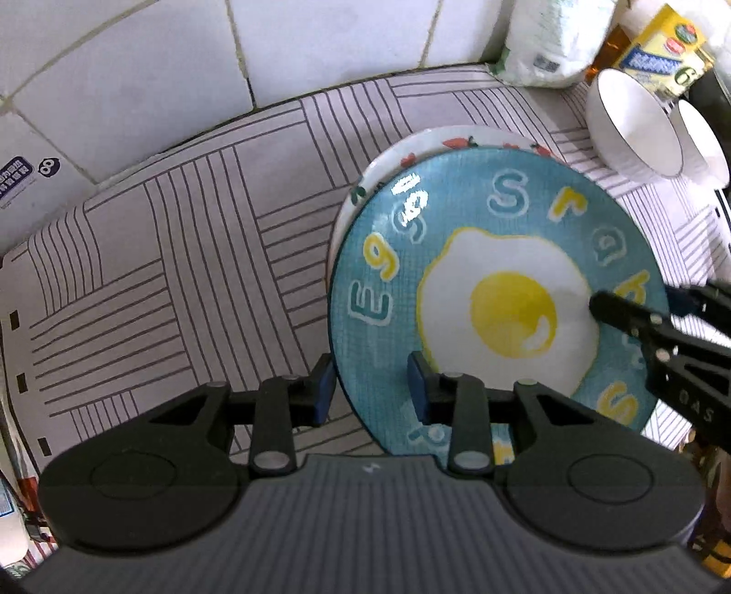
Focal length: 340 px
Which is further into the scene, point (101, 288) or point (569, 96)?
Answer: Point (569, 96).
Taking 10 centimeters as the threshold, is point (131, 189) beyond it from the camera? (yes/no)
Answer: Yes.
Depth to the striped mat at pixel (182, 257), please. A rough figure will do.
Answer: 20 centimeters.
How far does point (327, 101) sit from the striped mat at pixel (182, 257)? A rough figure will do.
Answer: 16 centimeters.
If I'm looking through this camera, how far away is point (327, 101)? A rough figure will do.
Answer: 24 centimeters.
More than 8 centimeters between the camera and point (162, 526)? (yes/no)
Answer: No.
